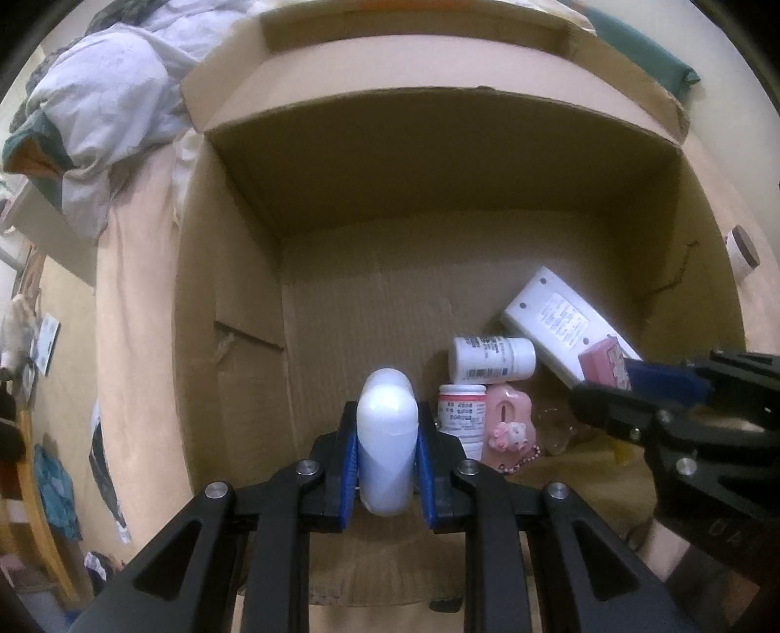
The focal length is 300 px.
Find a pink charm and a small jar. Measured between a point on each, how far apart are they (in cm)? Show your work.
Pink charm: at (510, 434), depth ≈ 15.1 cm
Small jar: at (477, 359), depth ≈ 15.2 cm
Offset in the image plane ≈ 4.8 cm
Depth offset = 15.2 - 15.1 = 0.1 cm
Total distance = √(offset in the image plane² + depth offset²) = √(4.8² + 0.1²) = 4.8 cm
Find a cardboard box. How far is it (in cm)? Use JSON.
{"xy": [394, 161], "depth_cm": 13.5}
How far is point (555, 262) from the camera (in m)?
0.19
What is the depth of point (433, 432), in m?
0.10
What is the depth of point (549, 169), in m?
0.14
